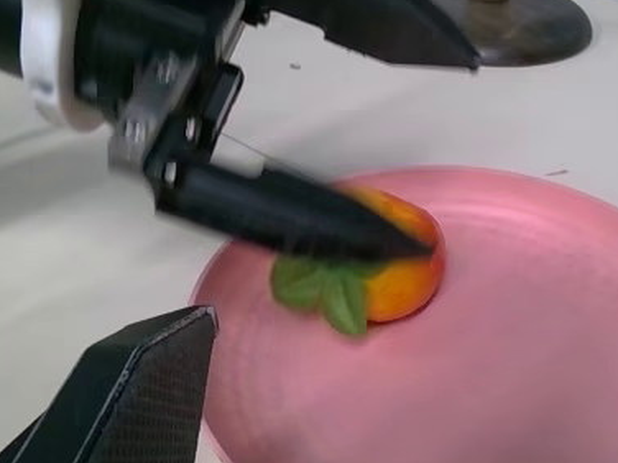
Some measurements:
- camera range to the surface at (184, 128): 18 centimeters
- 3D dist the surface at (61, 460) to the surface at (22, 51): 14 centimeters
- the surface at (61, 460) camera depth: 6 centimeters
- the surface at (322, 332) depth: 26 centimeters
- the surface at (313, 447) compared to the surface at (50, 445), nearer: the surface at (50, 445)
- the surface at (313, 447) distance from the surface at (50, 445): 16 centimeters
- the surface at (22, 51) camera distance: 17 centimeters
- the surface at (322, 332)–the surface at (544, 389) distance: 9 centimeters
